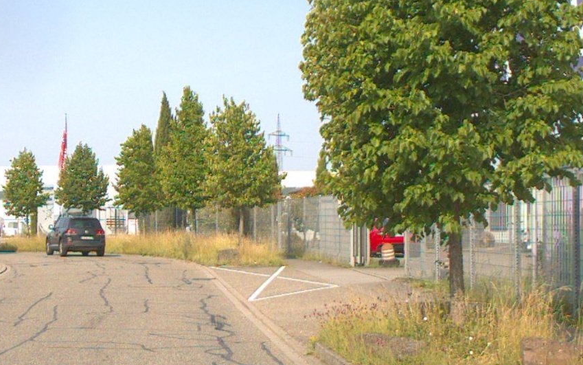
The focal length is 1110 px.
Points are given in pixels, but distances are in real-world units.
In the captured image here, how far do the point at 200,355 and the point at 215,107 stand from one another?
24.6m

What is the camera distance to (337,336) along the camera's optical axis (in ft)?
41.7

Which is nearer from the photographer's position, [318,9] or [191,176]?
[318,9]

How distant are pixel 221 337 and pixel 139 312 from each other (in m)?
4.36

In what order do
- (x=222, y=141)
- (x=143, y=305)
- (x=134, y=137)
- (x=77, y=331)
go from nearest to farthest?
1. (x=77, y=331)
2. (x=143, y=305)
3. (x=222, y=141)
4. (x=134, y=137)

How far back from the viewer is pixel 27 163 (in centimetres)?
6467

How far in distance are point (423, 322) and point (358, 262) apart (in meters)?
20.4

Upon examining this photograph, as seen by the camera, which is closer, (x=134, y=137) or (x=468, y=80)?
(x=468, y=80)

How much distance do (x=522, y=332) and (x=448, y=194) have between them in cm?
156

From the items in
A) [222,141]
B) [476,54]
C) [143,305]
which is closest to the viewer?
[476,54]

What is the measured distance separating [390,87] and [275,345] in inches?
173

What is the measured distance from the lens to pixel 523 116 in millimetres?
11627

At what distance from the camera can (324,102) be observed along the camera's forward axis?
11611 millimetres

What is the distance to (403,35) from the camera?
36.3ft

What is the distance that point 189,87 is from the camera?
149ft

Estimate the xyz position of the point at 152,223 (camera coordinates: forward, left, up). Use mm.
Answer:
(60083, 7552, -2128)

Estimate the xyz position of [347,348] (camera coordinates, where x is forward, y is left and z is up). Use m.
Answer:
(12.08, -0.60, -1.72)

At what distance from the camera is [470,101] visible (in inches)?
459

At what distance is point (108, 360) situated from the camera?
1280 centimetres

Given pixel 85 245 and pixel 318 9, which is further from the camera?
pixel 85 245

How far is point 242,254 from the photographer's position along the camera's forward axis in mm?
36657

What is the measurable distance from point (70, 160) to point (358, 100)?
159 feet

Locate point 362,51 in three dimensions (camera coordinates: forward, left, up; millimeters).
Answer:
(11550, -712, 1277)
